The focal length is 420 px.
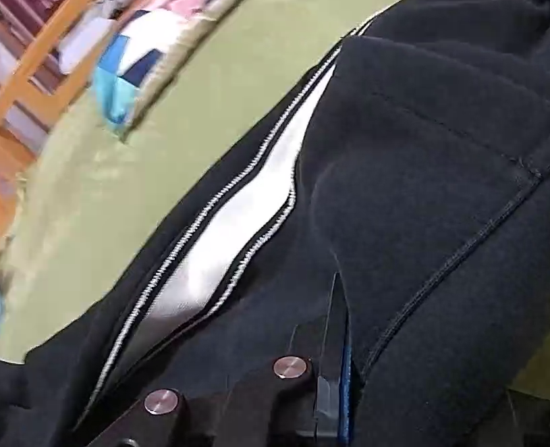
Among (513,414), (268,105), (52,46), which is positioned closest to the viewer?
(513,414)

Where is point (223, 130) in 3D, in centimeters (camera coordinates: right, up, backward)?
(-5.6, 9.5, -42.7)

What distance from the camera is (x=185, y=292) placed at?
19.9cm

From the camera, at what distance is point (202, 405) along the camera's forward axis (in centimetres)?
8.0

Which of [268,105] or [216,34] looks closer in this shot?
[268,105]

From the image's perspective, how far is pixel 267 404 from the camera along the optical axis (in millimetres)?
76

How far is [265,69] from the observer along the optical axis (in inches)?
17.43

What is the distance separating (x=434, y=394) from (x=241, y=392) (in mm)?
39

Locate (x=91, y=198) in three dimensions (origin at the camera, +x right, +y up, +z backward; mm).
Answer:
(-297, 31, -622)

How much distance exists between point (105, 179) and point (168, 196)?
0.25 metres

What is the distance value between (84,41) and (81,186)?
4.788 ft

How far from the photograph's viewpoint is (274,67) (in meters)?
0.43

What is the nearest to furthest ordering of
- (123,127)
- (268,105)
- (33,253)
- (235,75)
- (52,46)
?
(268,105), (235,75), (123,127), (33,253), (52,46)

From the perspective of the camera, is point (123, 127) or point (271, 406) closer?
point (271, 406)

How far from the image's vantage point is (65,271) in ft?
1.81

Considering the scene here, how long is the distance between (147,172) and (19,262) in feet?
1.73

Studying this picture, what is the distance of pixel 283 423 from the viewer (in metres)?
0.08

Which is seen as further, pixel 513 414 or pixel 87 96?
pixel 87 96

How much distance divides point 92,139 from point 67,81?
380 millimetres

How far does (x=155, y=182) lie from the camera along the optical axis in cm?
47.6

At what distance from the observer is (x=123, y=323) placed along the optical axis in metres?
0.20

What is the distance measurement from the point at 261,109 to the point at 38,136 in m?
2.28

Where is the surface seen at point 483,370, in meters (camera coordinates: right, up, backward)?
(0.042, -0.032, -0.075)
